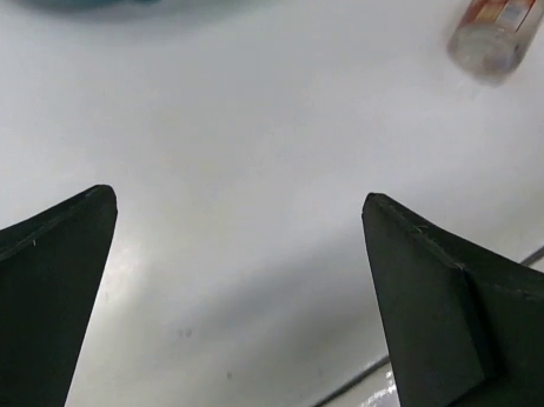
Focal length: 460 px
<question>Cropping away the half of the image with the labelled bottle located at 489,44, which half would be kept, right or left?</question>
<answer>Left</answer>
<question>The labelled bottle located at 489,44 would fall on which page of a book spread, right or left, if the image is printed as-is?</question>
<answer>Right</answer>
